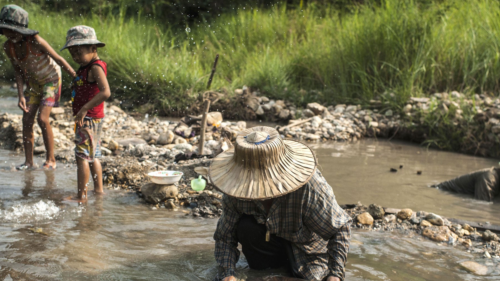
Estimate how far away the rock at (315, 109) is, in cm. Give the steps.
Opposite edges: (307, 108), (326, 108)
Actual size ≈ 35.0 cm
Apparent size = 326 − 307 = 19 px
Focal length ≈ 470 px
Depth = focal length × actual size / apparent size = 470 × 35.0 / 19 = 865.8 cm
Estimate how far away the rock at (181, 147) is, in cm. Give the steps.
Opposite edges: (173, 147), (192, 147)
Actual size ≈ 25.0 cm
Apparent size = 192 − 173 = 19 px
Depth = focal length × actual size / apparent size = 470 × 25.0 / 19 = 618.4 cm
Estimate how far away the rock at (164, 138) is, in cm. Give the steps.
Opposite edges: (157, 138), (173, 138)
Actual size ≈ 22.0 cm
Apparent size = 173 − 157 = 16 px
Depth = focal length × actual size / apparent size = 470 × 22.0 / 16 = 646.2 cm
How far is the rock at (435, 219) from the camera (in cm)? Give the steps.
Opposite edges: (424, 216), (444, 224)
Actual size ≈ 18.3 cm
Apparent size = √((444 − 424)² + (224 − 216)²) = 22 px
Depth = focal length × actual size / apparent size = 470 × 18.3 / 22 = 391.0 cm
